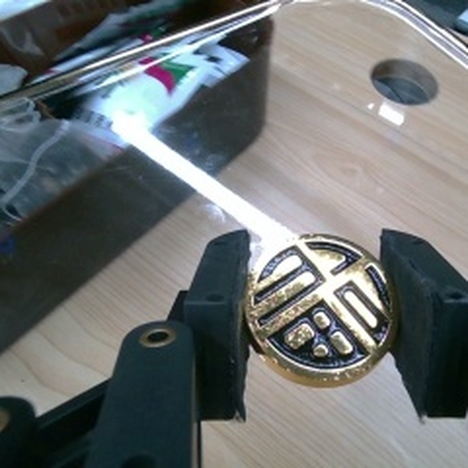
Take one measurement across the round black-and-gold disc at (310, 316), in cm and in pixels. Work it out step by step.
Physical size ~ 3.0 cm
Edges: (256, 344), (385, 279)
Apparent size = sqrt((385 - 256)**2 + (344 - 279)**2) = 144 px
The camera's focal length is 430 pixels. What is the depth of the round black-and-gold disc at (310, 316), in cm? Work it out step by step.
Depth = focal length * physical size / apparent size = 430 * 3.0 / 144 = 9.0 cm
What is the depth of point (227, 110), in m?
0.22
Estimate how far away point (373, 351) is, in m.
0.08
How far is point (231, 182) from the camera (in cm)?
24.9
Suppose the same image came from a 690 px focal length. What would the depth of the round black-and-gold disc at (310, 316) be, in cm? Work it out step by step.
Depth = focal length * physical size / apparent size = 690 * 3.0 / 144 = 14.4 cm
